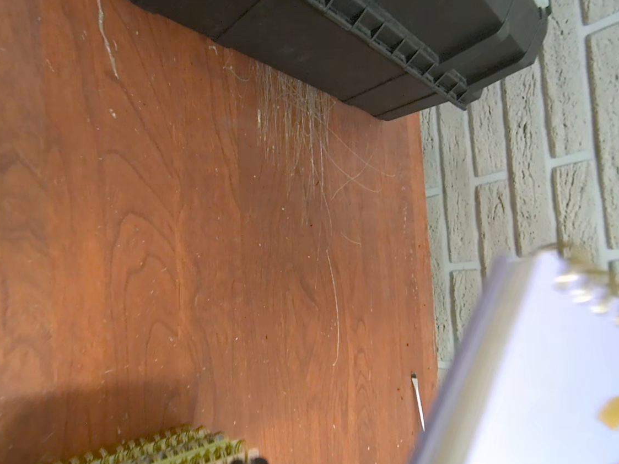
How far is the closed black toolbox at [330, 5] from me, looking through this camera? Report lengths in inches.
about 10.7 inches
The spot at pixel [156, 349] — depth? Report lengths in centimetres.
about 24.3 centimetres
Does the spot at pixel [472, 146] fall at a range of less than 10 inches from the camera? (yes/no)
no
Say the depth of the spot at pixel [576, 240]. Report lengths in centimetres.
about 53.1 centimetres
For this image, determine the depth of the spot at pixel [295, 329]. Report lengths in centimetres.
about 35.0 centimetres
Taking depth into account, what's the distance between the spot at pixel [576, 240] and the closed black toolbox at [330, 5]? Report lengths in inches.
about 17.5 inches
